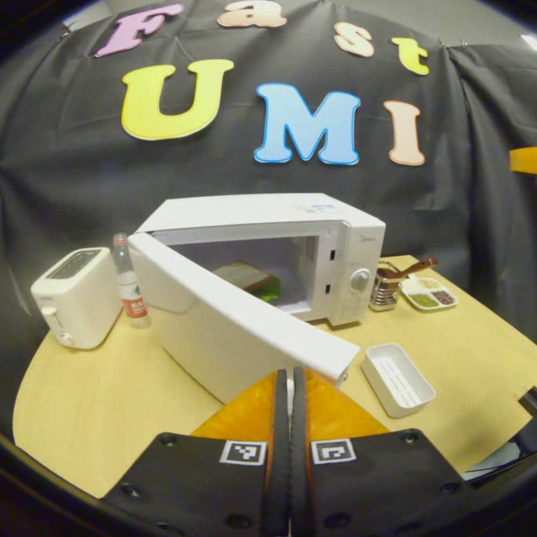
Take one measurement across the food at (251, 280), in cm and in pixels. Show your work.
Actual size ≈ 15.1 cm
Endpoints: (223, 266), (278, 293)
Size in the image = sqrt((278 - 223)^2 + (293 - 266)^2) = 61 px
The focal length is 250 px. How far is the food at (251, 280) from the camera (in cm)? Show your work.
Distance from the camera = focal length * actual size / size in the image = 250 * 15.1 / 61 = 61.9 cm
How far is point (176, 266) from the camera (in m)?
0.236
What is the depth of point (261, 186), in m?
0.767
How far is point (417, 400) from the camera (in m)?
0.329
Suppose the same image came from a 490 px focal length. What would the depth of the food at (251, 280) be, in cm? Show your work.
Distance from the camera = focal length * actual size / size in the image = 490 * 15.1 / 61 = 121.3 cm
